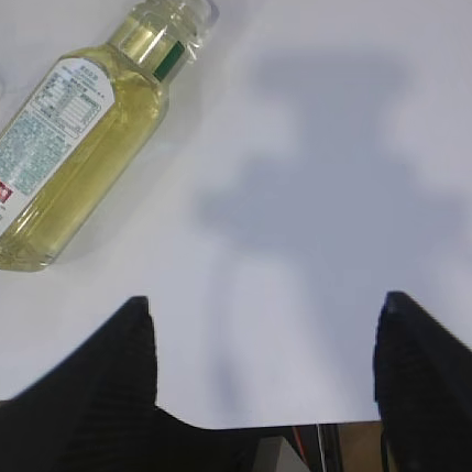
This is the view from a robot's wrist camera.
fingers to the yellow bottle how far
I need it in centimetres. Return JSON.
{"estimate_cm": 23}
